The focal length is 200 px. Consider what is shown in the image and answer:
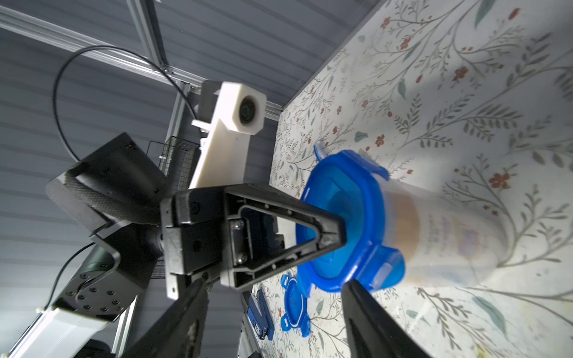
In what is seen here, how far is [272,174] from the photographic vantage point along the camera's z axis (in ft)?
2.44

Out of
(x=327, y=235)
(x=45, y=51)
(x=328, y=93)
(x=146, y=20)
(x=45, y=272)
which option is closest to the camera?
(x=327, y=235)

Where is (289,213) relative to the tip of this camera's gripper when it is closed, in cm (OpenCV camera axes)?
(0.7, -2.9, 2.8)

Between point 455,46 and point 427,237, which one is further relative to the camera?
point 455,46

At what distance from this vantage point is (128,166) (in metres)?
0.16

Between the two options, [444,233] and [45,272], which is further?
[45,272]

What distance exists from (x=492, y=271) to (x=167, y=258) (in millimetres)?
244

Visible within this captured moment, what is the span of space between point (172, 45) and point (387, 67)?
1.999 ft

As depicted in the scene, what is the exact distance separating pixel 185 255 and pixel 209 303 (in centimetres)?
73.6

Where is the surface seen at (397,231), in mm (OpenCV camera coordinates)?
(66, 29, 110)

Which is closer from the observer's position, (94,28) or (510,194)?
(510,194)

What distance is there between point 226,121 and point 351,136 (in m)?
0.28

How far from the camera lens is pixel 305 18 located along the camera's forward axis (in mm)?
456

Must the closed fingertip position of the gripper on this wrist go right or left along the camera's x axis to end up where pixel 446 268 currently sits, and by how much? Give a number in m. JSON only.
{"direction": "right", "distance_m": 0.116}

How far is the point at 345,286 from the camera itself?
9.7 cm

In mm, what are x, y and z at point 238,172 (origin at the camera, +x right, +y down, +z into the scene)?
(-32, -3, 168)

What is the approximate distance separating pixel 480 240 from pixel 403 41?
0.887ft

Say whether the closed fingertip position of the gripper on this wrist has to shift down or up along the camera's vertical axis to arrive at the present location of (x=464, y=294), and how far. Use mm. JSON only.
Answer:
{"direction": "down", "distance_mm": 47}

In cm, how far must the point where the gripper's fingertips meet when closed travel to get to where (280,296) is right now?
46.7

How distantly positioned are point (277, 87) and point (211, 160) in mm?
646

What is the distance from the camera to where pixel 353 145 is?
35.4cm

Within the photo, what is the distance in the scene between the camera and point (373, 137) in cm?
31.2

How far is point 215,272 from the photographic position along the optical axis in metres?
0.13

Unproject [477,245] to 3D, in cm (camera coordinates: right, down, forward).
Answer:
(14.7, 4.8, 14.7)

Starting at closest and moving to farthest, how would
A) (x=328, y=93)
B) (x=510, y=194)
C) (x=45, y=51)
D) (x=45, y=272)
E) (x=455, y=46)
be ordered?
(x=510, y=194)
(x=455, y=46)
(x=328, y=93)
(x=45, y=272)
(x=45, y=51)

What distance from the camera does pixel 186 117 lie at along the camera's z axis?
74.1 centimetres

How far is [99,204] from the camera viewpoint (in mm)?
146
